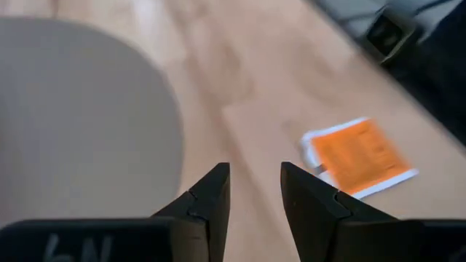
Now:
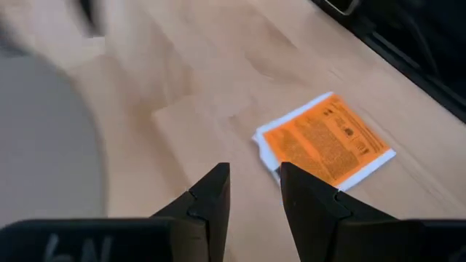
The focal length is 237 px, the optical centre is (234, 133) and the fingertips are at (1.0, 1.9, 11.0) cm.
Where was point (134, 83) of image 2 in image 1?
[208, 82]
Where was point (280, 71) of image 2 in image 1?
[326, 94]
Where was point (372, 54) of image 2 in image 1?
[404, 92]
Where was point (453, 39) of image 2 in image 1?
out of view
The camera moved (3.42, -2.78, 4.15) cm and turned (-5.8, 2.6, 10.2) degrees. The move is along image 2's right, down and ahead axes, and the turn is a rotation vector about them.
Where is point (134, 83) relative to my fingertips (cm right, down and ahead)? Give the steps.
Same point in image 1: (208, 82)
Lens distortion: small
With the camera's turn undone = (208, 82) rotated by (5.8, -2.6, -10.2) degrees = (185, 63)
Shift in x = 185 - 134 = 51 px
Pixels from centre = 185 - 234 = -49 px
Depth = (focal length * move right - pixels from centre * move ahead) / shift = (237 * 3.42 - (-49) * 4.15) / 51 = (810.54 - (-203.35)) / 51 = 1013.89 / 51 = 19.9 cm
Right of the camera = (x - centre x) * depth / focal length = (134 - 234) * 19.9 / 237 = -8.4 cm
Down from the camera = (y - centre y) * depth / focal length = (83 - 133) * 19.9 / 237 = -4.2 cm
Offset = (right, down, depth) - fingertips = (-8.4, -4.2, 19.9) - (1.0, 1.9, 11.0) = (-9.4, -6.1, 8.9) cm
Would the fingertips close on that exact spot? no
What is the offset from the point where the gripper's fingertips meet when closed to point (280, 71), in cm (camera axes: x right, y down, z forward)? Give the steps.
Same point in image 1: (326, 94)
Lens distortion: small
With the camera's turn undone = (326, 94) rotated by (5.8, -2.6, -10.2) degrees = (306, 55)
Shift in x = 306 - 280 = 26 px
Pixels from centre = 306 - 234 = 72 px
Depth = (focal length * move right - pixels from centre * move ahead) / shift = (237 * 3.42 - 72 * 4.15) / 26 = (810.54 - 298.8) / 26 = 511.74 / 26 = 19.7 cm
Right of the camera = (x - centre x) * depth / focal length = (280 - 234) * 19.7 / 237 = 3.8 cm
Down from the camera = (y - centre y) * depth / focal length = (71 - 133) * 19.7 / 237 = -5.2 cm
Offset = (right, down, depth) - fingertips = (3.8, -5.2, 19.7) - (1.0, 1.9, 11.0) = (2.8, -7.1, 8.7) cm
Would the fingertips close on that exact spot? no
